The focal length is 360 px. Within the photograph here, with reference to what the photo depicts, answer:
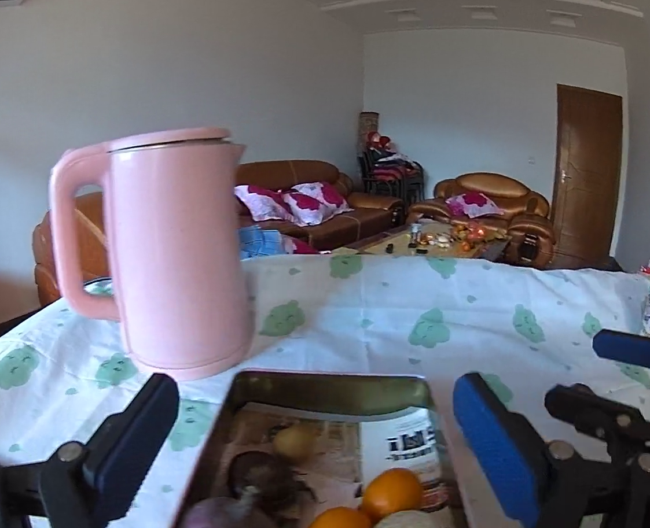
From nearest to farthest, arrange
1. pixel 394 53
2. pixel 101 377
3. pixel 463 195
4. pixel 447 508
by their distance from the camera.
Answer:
pixel 447 508 → pixel 101 377 → pixel 463 195 → pixel 394 53

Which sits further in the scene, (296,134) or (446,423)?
(296,134)

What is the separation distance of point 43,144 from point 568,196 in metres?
5.050

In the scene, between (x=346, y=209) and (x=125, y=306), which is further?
(x=346, y=209)

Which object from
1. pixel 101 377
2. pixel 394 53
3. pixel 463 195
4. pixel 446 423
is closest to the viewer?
pixel 446 423

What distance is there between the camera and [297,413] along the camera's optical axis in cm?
26.8

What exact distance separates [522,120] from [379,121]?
6.300 ft

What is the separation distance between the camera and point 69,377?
0.914 ft

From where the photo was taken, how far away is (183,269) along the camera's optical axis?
0.295 m

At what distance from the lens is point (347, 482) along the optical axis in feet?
0.672

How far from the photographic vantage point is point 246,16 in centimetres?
268.2

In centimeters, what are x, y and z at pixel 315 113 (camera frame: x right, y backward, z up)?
(-10.3, -376.8, 171.8)

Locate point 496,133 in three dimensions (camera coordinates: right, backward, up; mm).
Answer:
(2090, -3749, 1606)

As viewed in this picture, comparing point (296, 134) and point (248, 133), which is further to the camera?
point (296, 134)

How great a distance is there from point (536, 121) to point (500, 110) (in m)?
0.478

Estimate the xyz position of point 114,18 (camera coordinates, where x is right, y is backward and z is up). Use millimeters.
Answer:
(-1463, -1723, 1774)

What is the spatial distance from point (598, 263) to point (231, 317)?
4641mm

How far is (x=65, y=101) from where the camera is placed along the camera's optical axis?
164.6 cm

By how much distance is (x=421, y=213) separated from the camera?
3.545 m

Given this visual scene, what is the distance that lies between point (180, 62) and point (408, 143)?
10.017 feet

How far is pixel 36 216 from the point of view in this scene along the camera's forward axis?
5.447 ft

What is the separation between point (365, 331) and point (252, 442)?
0.678 feet

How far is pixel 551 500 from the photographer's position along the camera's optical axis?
5.0cm
